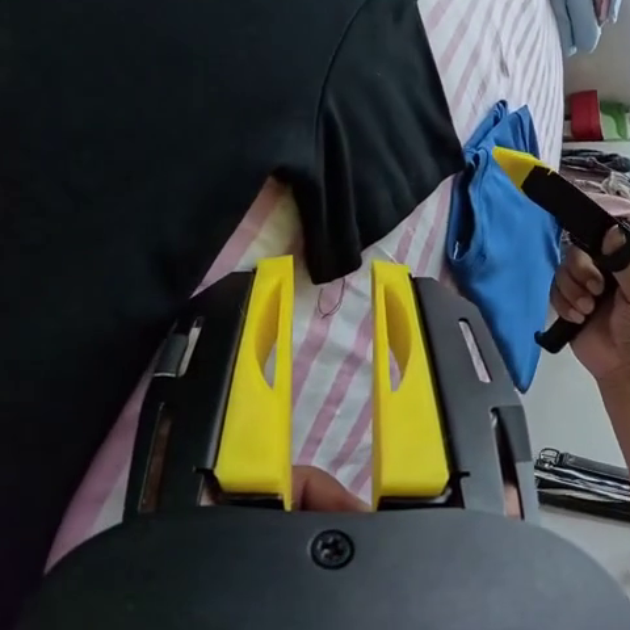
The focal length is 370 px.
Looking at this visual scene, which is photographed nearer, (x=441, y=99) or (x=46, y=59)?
(x=46, y=59)

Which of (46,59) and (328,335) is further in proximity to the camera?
(328,335)

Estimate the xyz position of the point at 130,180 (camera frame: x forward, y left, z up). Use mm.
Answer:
(116, 67, 46)

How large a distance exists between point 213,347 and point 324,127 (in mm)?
122

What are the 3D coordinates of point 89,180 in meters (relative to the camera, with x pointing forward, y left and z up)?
(0.106, 0.078, 0.044)

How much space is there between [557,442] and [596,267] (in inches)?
41.60

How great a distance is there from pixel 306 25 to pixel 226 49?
5.3 cm

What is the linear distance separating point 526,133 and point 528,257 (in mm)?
148

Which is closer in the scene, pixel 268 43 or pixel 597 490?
pixel 268 43

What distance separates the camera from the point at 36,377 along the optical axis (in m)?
0.11

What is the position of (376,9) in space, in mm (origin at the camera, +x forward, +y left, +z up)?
(172, -37, 184)

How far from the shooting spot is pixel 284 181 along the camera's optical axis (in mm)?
156

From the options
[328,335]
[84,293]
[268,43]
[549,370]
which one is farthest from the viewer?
[549,370]

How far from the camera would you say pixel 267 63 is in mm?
140

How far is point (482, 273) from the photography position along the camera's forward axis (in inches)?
11.68

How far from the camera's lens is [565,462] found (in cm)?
93.5

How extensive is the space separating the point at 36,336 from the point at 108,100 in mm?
86

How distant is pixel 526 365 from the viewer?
44.9 cm

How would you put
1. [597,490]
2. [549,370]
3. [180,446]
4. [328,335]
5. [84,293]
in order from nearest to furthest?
[180,446], [84,293], [328,335], [597,490], [549,370]

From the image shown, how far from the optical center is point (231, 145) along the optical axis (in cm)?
13.8

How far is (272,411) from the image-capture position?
7.7cm

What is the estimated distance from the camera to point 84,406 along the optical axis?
0.12 metres

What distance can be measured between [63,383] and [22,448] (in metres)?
0.03
